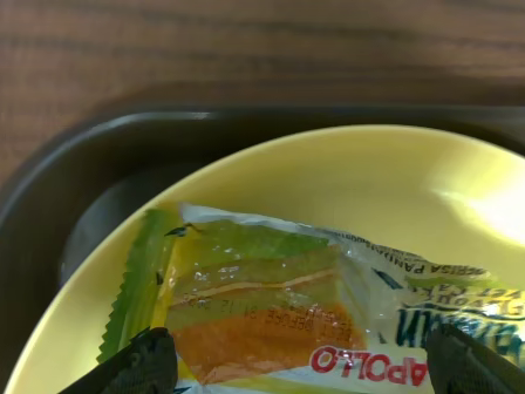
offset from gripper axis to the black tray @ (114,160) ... 0.050 meters left, 0.039 meters up
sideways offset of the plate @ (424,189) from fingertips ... 0.037 meters right
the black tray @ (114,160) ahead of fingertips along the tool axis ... 0.029 meters
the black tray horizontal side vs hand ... left
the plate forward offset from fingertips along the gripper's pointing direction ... 0.030 meters
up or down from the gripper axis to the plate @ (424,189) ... up
